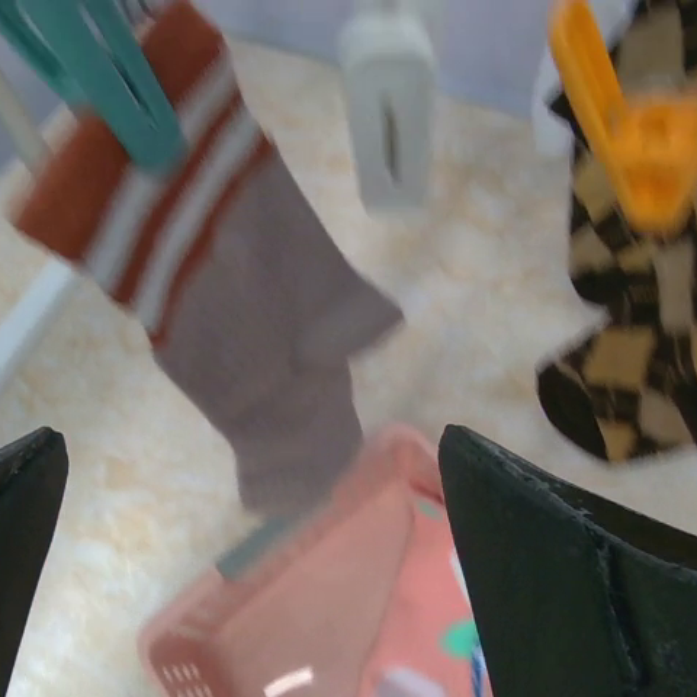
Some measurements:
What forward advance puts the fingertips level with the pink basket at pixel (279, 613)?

roughly 0.057 m

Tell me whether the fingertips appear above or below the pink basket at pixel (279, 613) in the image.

above

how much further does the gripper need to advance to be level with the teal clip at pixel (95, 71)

roughly 0.043 m

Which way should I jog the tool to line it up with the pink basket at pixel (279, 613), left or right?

right

